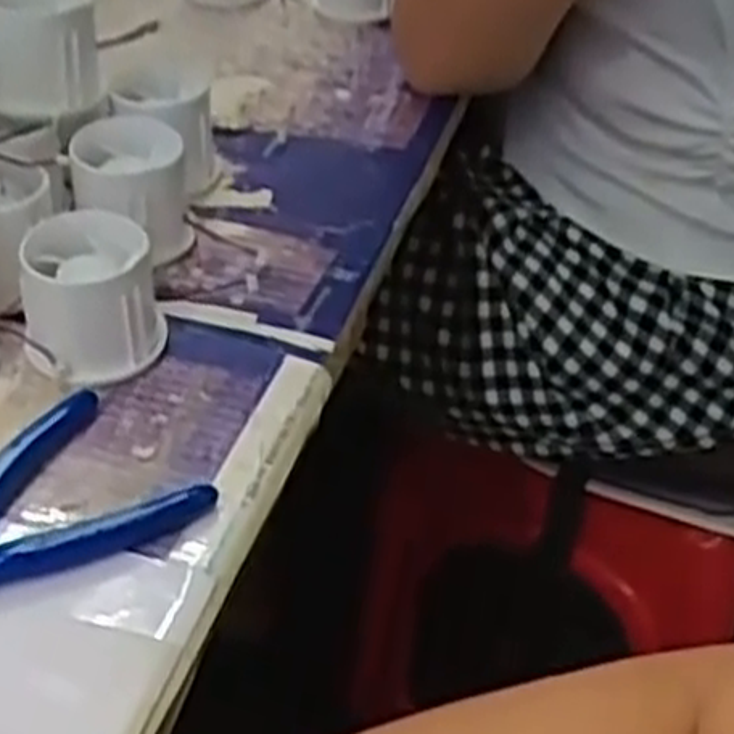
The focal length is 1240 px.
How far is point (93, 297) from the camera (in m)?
0.482
